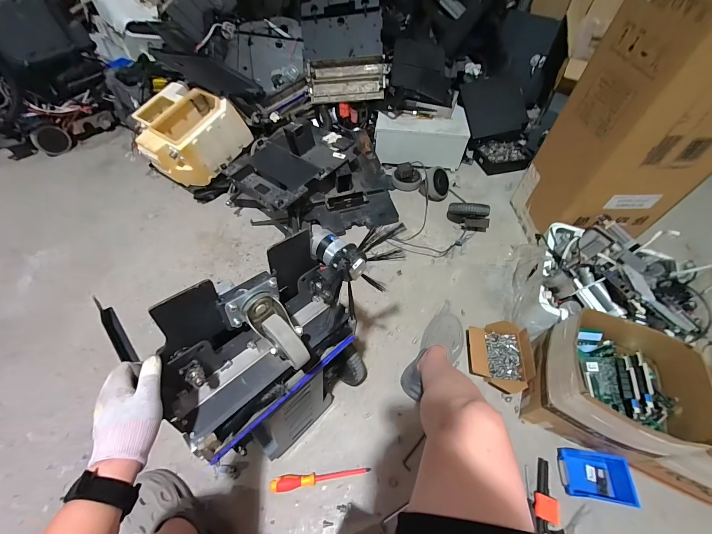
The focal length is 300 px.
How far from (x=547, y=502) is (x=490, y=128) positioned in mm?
1476

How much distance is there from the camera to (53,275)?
3.742ft

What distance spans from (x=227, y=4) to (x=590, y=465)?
102.56 inches

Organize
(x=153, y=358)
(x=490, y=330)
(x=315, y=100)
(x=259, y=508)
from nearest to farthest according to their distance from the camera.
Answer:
(x=153, y=358), (x=259, y=508), (x=490, y=330), (x=315, y=100)

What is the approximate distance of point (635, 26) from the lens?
2.512 feet

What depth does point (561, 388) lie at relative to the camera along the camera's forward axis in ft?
2.40

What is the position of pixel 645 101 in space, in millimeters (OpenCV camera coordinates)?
(719, -411, 753)

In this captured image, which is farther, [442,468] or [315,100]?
[315,100]

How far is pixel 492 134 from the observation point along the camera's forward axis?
149.0 cm

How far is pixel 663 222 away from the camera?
1785mm

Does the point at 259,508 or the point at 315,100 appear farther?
the point at 315,100

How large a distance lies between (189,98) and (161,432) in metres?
1.37

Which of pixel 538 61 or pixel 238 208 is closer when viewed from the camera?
pixel 238 208

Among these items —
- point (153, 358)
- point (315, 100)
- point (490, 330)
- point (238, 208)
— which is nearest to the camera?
point (153, 358)

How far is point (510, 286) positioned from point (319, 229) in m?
0.79

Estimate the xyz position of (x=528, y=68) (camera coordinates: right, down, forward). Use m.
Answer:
(0.935, -1.074, 1.643)

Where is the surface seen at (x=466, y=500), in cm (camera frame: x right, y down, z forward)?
(14.9, 31.3, 40.8)

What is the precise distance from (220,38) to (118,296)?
143.0 centimetres

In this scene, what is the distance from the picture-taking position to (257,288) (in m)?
0.51

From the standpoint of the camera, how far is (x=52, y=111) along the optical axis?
4.929 ft

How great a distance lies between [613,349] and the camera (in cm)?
83.2

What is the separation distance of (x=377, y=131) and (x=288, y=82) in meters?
0.54

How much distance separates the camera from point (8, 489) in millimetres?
791
